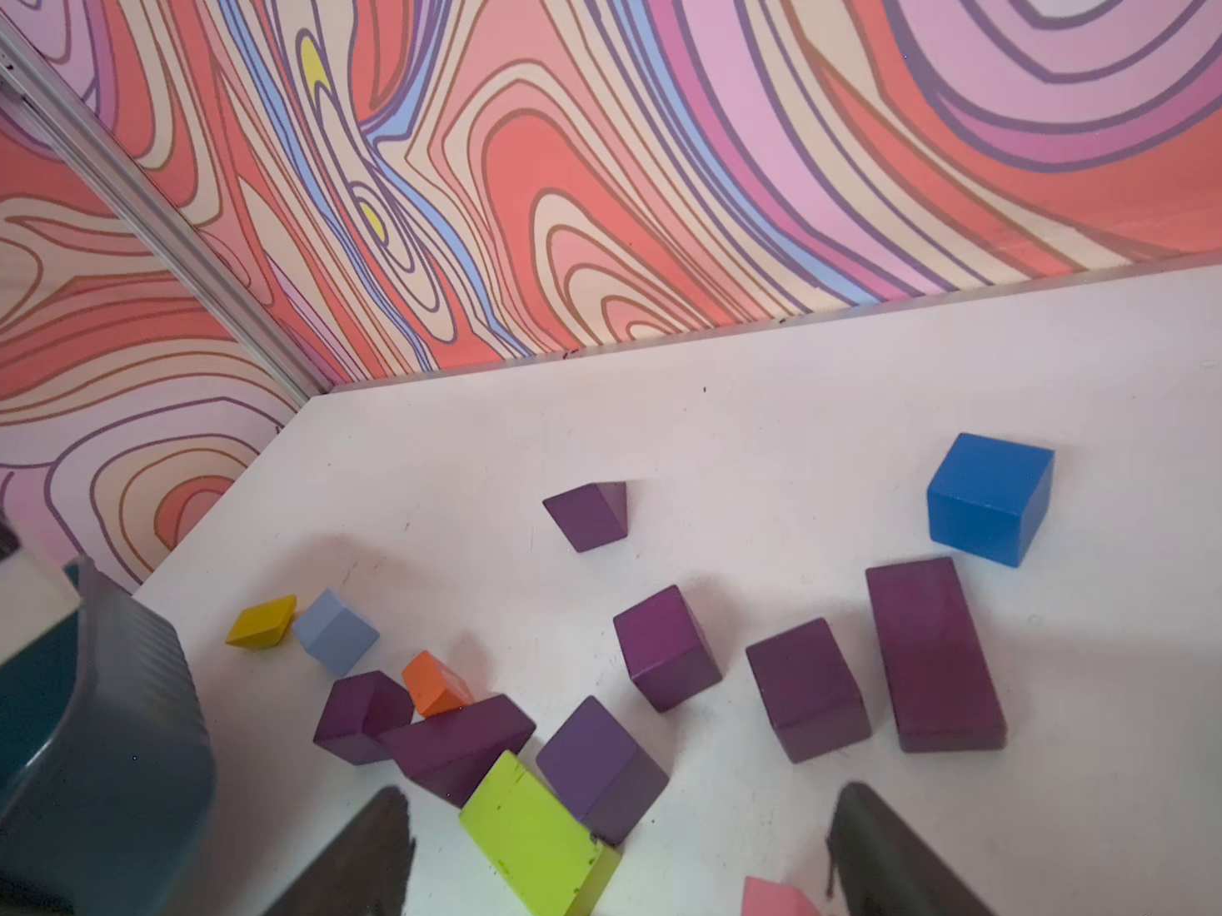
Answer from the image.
If the purple cube near [810, 692] were turned to face away from the lime-green block near [555, 862], which way would it face in the image, right or left? right
Which way, left or right, should the robot turn its wrist to bring the purple cube near [810, 692] to the middle of the picture? right
If the photo is flipped horizontally, on which side of the blue cube near [993, 476] would the lime-green block near [555, 862] appear: right or left? right
